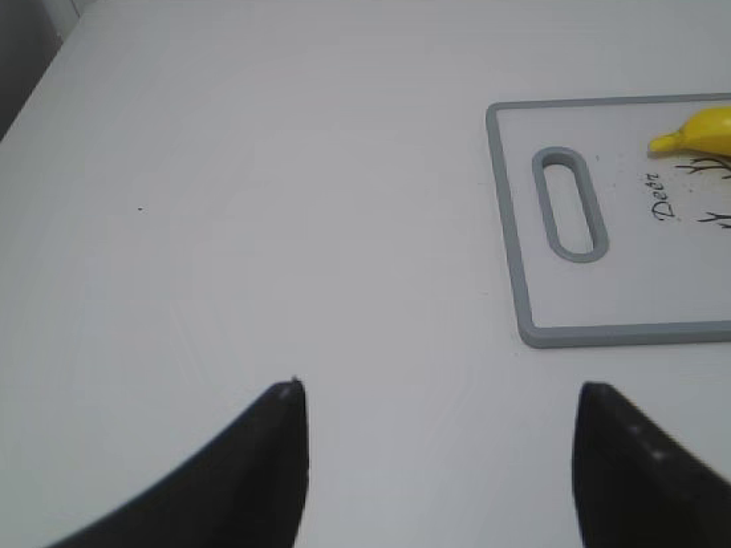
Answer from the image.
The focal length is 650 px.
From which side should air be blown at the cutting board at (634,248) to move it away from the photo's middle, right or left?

left

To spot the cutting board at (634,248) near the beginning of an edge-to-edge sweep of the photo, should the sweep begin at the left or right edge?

right

